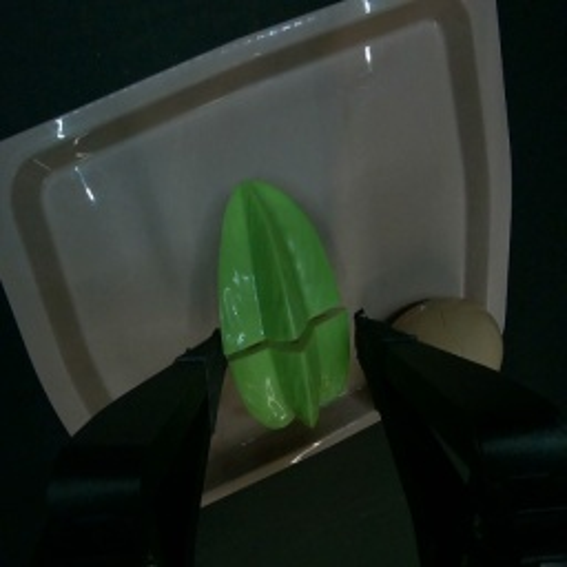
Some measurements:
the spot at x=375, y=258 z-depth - 18.9 cm
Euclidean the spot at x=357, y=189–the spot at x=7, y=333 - 17.9 cm
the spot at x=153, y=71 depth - 15.7 cm
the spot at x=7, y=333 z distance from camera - 16.4 cm
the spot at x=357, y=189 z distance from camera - 18.0 cm
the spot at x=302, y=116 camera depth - 16.8 cm
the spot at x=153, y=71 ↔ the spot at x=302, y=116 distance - 7.0 cm
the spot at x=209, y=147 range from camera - 16.4 cm
